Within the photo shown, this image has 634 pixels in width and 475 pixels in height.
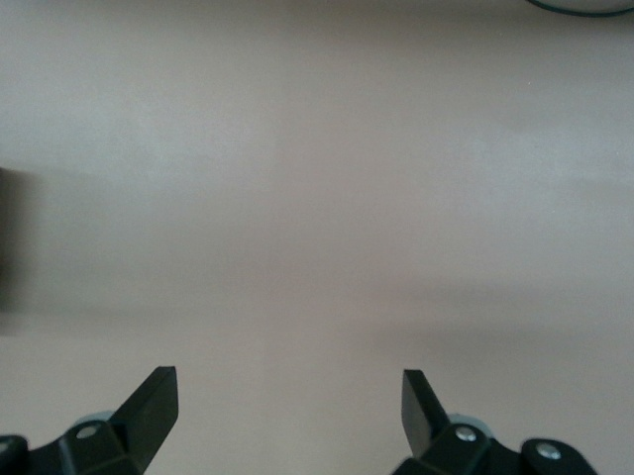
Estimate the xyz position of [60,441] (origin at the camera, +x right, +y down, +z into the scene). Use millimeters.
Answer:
(-69, 55, 102)

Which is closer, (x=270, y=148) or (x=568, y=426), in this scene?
(x=270, y=148)

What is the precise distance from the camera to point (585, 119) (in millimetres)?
557

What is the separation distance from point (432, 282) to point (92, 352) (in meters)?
0.530

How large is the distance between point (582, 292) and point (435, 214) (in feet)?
0.850

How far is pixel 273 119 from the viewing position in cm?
55.4

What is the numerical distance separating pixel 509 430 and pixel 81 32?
0.873 m

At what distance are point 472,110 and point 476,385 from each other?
0.416 metres

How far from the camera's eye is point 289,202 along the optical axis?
565 mm

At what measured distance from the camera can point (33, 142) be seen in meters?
0.554

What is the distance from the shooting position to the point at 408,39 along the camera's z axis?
21.43 inches

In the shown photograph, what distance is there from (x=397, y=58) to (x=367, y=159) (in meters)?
0.150

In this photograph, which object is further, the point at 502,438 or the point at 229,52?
the point at 502,438

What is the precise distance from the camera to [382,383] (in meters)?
0.587

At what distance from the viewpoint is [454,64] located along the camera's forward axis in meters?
0.548

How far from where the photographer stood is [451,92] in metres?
0.552

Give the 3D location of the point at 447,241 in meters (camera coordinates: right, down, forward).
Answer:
(0.191, 0.004, 0.571)

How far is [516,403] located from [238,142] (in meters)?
0.583

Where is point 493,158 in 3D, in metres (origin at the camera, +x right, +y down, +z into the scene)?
(0.256, -0.118, 0.561)

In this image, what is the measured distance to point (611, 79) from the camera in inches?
21.72
